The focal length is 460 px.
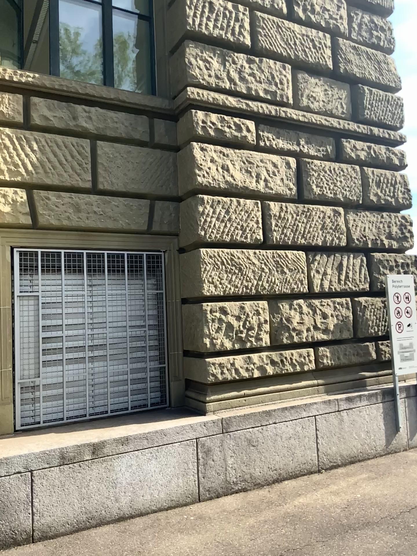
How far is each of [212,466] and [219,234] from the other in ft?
6.78

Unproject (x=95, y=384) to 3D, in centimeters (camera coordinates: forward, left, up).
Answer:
(429, 104, -104)

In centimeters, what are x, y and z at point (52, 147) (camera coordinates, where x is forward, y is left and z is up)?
(403, 135, 108)

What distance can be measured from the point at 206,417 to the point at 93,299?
58.3 inches

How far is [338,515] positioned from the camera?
3.51m

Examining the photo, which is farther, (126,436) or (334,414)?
(334,414)

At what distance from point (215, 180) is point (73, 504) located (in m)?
2.96

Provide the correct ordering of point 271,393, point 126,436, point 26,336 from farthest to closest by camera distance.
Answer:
point 271,393, point 26,336, point 126,436

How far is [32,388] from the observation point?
3.95 m

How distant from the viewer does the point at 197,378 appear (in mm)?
4316

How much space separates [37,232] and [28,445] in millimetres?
1718

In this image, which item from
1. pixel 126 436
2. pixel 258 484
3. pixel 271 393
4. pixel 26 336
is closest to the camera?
pixel 126 436

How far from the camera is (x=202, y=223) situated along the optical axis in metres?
4.32

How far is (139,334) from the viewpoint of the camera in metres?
4.47

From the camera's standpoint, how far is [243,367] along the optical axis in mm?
4359

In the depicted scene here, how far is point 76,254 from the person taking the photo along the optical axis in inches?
166

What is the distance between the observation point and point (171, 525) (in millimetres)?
3432

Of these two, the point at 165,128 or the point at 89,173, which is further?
the point at 165,128

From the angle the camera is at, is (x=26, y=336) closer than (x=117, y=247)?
Yes

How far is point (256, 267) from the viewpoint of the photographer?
456 cm

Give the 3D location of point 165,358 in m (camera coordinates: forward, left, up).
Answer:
(4.53, 0.42, -0.84)

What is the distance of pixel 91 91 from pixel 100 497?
3.43m

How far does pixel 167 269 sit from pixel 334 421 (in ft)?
7.33
